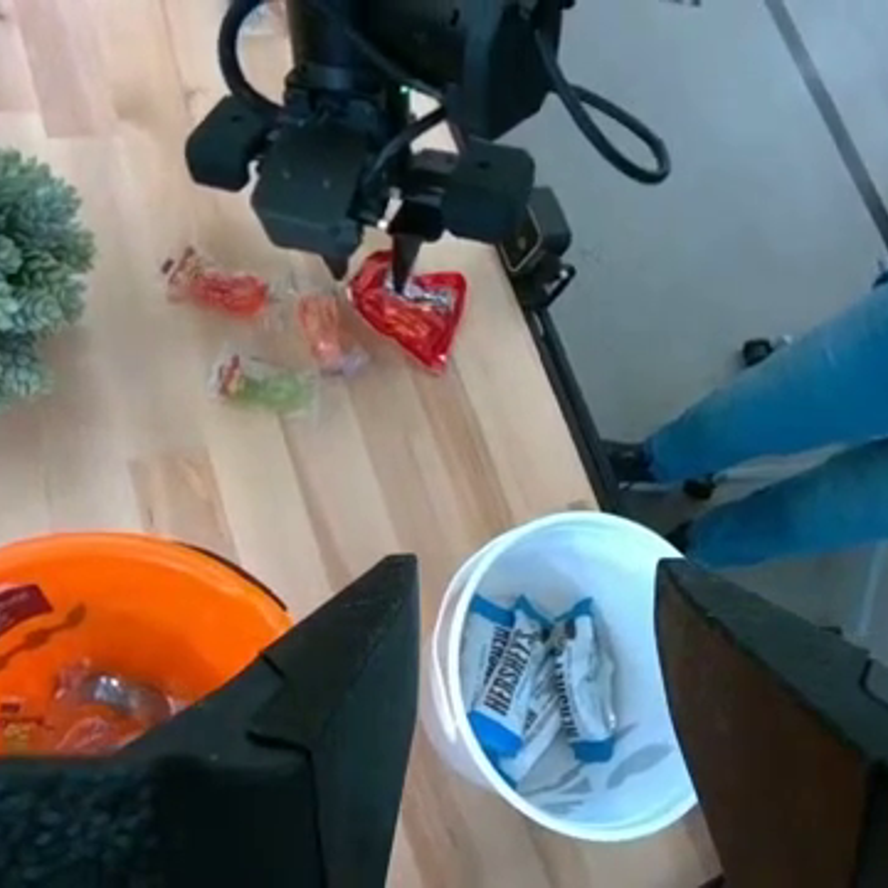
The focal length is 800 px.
- Could a small rightward step, from the camera's view, help line the gripper up with the red packet at <415, 316>?
= no
- If the orange bucket at <134, 605> were knocked straight sideways toward the farther of the photo's left and right edges, which edge would it head for, left or right?
= right
